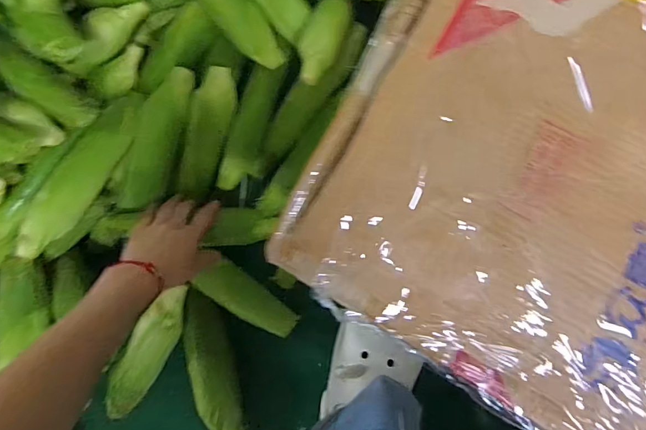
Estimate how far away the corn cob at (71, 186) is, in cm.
53.9
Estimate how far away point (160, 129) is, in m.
0.565
